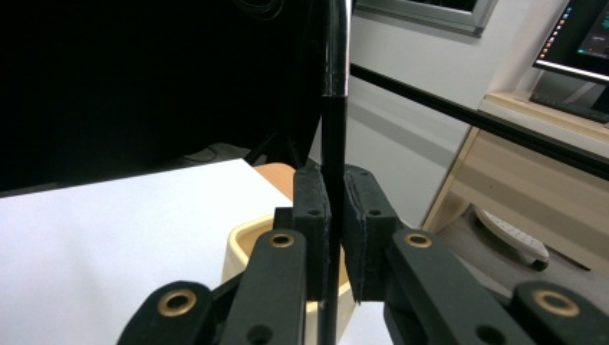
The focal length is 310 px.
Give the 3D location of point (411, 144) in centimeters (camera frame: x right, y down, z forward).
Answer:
(47.8, -12.3, 138.7)

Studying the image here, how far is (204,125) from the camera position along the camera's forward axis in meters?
1.457

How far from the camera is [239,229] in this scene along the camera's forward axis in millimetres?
214

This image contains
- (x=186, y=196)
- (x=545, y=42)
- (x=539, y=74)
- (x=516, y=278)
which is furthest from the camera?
(x=539, y=74)

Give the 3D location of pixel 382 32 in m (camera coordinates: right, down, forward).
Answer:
(0.347, -0.617, 1.371)

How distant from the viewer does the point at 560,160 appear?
78.1 centimetres

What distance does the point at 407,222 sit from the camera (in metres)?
1.477

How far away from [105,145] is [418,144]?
1.289 m

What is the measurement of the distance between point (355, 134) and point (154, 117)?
93.2 cm

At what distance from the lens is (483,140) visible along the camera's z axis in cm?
120.3

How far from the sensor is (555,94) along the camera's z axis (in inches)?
62.53

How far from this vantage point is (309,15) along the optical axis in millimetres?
1252

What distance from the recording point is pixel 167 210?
37.8 centimetres

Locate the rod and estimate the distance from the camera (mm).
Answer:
(333,108), 84 mm

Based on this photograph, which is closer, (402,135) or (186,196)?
(186,196)

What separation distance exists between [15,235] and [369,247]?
14.73 inches

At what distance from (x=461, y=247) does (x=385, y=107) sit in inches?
31.43

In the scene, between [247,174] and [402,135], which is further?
[402,135]

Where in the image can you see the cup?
(247,240)
